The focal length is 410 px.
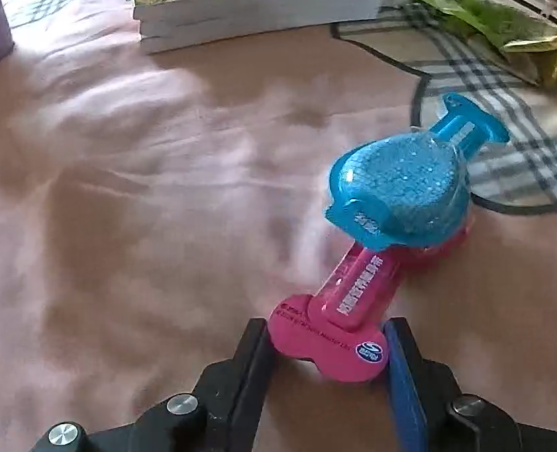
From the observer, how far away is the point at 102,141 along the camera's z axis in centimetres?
17.4

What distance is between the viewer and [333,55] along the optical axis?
0.707 feet

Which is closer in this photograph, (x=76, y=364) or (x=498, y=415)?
(x=498, y=415)

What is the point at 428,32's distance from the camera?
0.235 m

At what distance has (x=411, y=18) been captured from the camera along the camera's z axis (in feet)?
0.807

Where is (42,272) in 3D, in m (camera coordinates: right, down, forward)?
(-0.089, 0.017, 0.134)

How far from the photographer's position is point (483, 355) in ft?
0.387

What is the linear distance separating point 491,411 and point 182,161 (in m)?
0.143

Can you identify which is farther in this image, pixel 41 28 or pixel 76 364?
pixel 41 28

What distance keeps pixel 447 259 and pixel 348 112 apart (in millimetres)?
85

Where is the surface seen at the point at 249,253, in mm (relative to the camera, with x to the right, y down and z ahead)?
(-10, 9, 141)

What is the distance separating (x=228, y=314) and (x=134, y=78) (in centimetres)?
14.5

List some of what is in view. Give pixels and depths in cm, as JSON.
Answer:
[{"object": "pink bedspread", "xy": [79, 222], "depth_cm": 14.7}, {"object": "blue glitter package", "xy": [397, 182], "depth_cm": 11.8}, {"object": "pink toy package", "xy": [344, 321], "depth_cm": 11.2}]

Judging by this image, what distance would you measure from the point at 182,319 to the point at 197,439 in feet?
0.186

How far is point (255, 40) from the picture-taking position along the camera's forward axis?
0.225 metres

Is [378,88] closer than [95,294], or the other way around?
[95,294]

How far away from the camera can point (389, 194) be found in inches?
4.53

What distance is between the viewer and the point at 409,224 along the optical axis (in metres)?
0.113
